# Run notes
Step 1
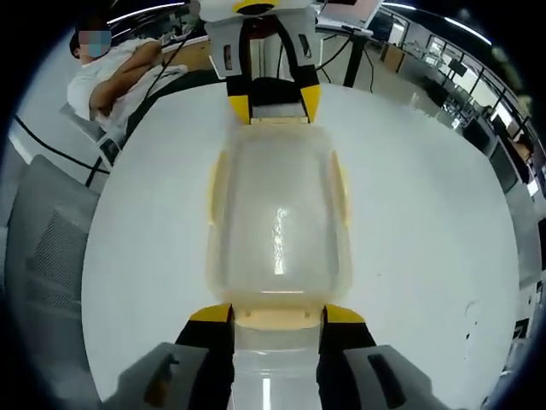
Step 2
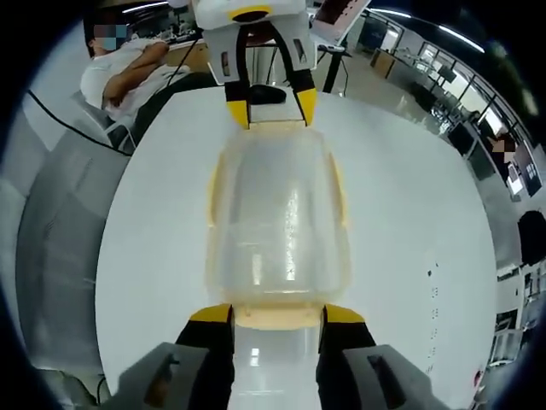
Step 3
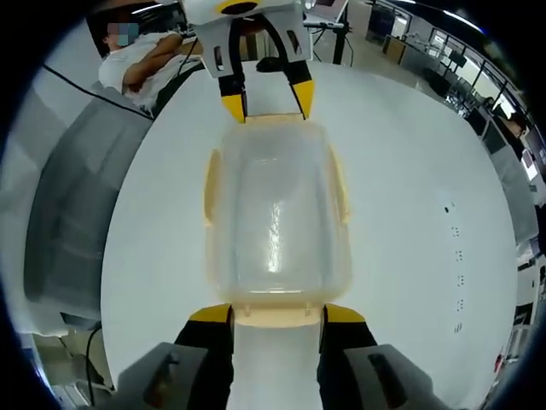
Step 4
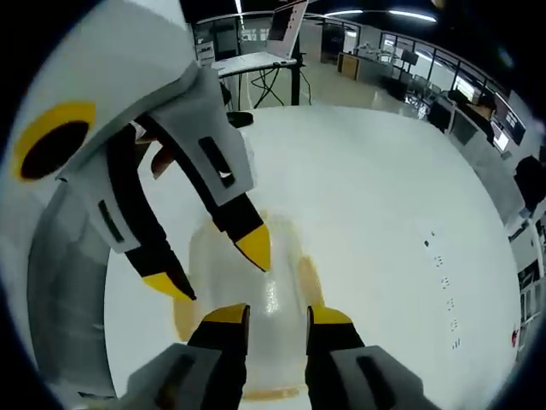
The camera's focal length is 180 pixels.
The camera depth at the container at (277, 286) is 21 cm.
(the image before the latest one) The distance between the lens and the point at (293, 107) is 29 cm.
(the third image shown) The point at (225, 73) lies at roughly 12 cm from the camera.
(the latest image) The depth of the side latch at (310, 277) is 22 cm.
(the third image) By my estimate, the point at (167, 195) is 23 cm from the camera.
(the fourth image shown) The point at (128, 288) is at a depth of 21 cm.
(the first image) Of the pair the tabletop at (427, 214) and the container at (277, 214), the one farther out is the tabletop.
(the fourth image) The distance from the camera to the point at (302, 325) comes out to 19 cm.
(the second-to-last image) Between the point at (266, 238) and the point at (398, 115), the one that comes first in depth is the point at (266, 238).
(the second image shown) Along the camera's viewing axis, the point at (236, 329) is 18 cm out.
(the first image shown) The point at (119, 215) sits 17 cm from the camera.
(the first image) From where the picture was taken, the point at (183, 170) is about 20 cm away.
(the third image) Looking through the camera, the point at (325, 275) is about 18 cm away.
